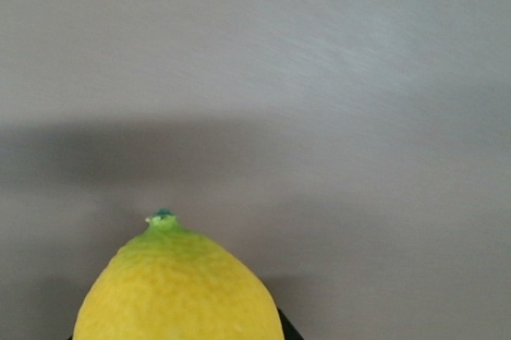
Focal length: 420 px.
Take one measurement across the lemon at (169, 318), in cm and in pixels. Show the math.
Physical size ≈ 5.4 cm
Edge pixels: (77, 318), (278, 318)
Size in the image = 278 - 77 = 201 px
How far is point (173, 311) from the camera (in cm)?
9.9
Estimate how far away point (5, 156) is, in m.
0.187
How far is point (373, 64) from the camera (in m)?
0.178
